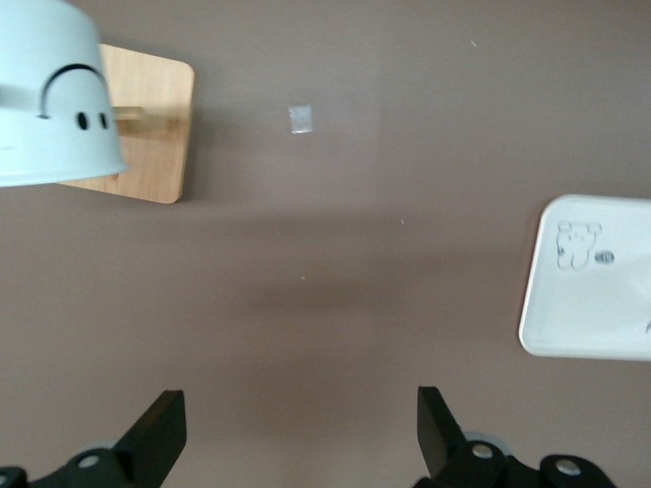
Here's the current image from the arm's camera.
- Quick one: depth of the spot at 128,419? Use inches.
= 21.1
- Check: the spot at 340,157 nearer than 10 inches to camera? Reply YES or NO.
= NO
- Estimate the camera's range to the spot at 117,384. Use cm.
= 52.3
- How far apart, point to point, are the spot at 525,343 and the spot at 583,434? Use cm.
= 19.2
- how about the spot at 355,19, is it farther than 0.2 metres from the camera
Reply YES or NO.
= YES
